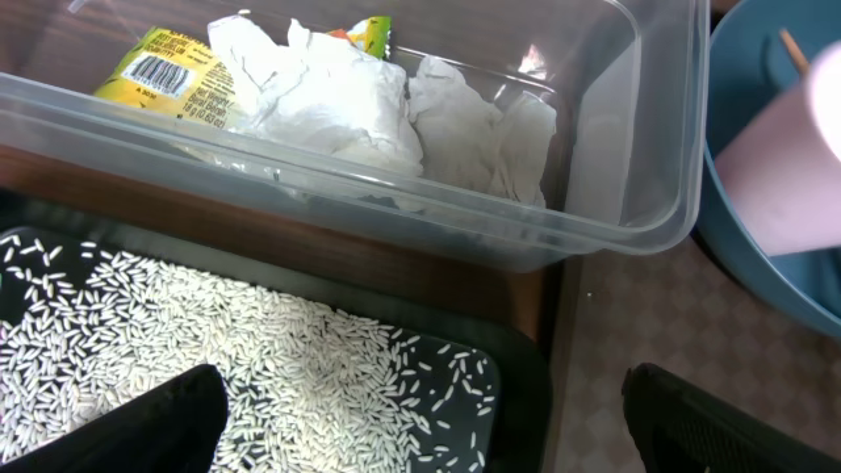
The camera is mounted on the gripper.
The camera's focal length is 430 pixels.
In the left-right direction, the blue plate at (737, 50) is displaced from the claw by 17.8 centimetres right.
In the left-right direction, the pink cup is displaced from the claw by 14.9 centimetres right.
The remaining forward travel before the fingers are even with the pink cup is 10.2 centimetres.
